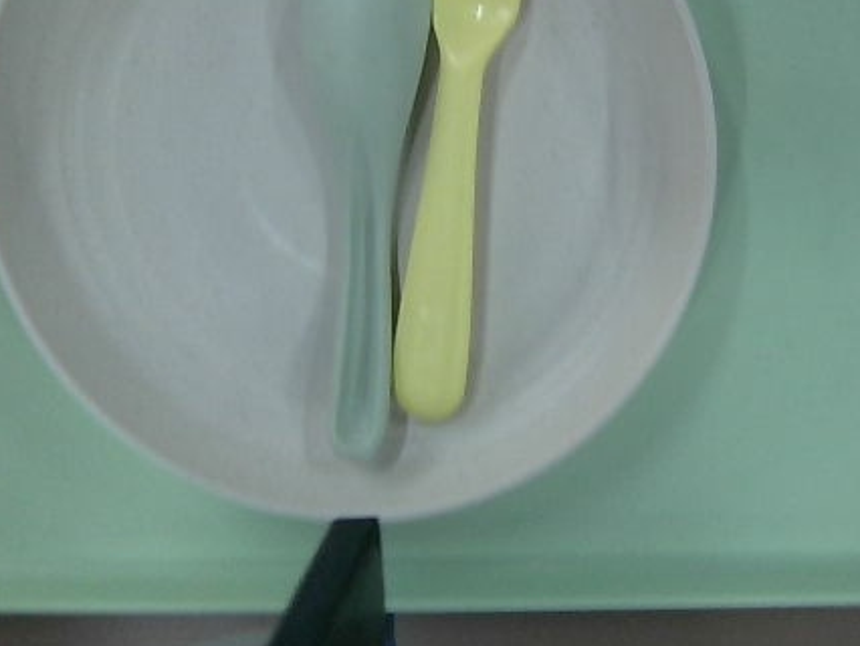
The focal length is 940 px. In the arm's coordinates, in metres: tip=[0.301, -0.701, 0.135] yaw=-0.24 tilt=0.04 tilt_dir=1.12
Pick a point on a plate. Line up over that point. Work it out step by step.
Plate: pixel (152, 200)
Spot straight below the gripper: (603, 369)
Error right in the picture ≈ -0.134 m
Error up in the picture ≈ 0.055 m
Picture right, in the arm's axes = (cos(yaw), sin(yaw)) = (cos(-0.24), sin(-0.24)) = (0.971, -0.238)
Picture up, in the arm's axes = (-sin(yaw), cos(yaw)) = (0.238, 0.971)
Move = error right × picture right + error up × picture up = -0.134 × (0.971, -0.238) + 0.055 × (0.238, 0.971) = (-0.117, 0.085) m
New position = tip + move = (0.301, -0.701) + (-0.117, 0.085) = (0.184, -0.616) m
Distance to move = √((-0.117)² + 0.085²) = 0.145 m
Lined up before the move (within 0.02 m)? 0.145 ≥ 0.02, so no
